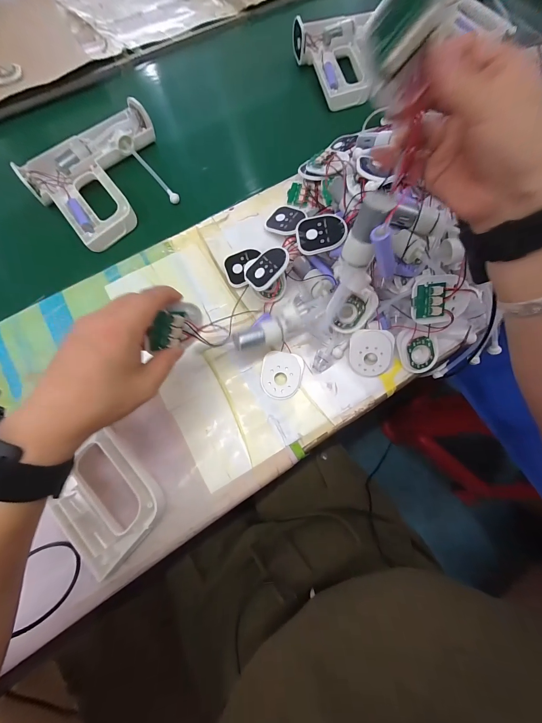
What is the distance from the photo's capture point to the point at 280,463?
33.1cm

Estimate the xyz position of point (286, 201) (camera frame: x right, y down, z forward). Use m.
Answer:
(0.023, -0.232, 0.419)

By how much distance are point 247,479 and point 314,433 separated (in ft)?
0.30

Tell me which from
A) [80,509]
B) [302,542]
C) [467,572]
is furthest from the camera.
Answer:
[467,572]

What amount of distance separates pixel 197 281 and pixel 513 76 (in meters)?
0.33

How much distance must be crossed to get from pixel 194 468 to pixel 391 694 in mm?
234

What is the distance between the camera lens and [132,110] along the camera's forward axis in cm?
46.3

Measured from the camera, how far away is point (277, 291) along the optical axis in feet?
1.25

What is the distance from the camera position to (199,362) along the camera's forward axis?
0.36 metres

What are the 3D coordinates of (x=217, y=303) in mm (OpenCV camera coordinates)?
(-71, -77, 385)

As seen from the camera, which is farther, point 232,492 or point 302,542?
point 302,542

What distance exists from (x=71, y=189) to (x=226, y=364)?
1.181 ft

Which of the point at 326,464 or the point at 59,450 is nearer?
the point at 59,450

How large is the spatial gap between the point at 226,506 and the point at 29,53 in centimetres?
87.1

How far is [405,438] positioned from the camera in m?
1.01

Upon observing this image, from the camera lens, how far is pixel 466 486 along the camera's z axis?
83.6cm

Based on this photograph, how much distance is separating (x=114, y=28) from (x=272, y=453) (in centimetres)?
86.4

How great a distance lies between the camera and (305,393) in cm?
35.3

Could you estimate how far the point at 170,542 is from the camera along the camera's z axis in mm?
307

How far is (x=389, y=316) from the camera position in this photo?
37.0cm

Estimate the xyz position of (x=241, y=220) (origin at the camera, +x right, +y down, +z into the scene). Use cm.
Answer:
(-4.3, -20.4, 41.9)

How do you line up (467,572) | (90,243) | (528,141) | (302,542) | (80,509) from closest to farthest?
1. (528,141)
2. (80,509)
3. (302,542)
4. (90,243)
5. (467,572)

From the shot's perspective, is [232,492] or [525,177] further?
[232,492]
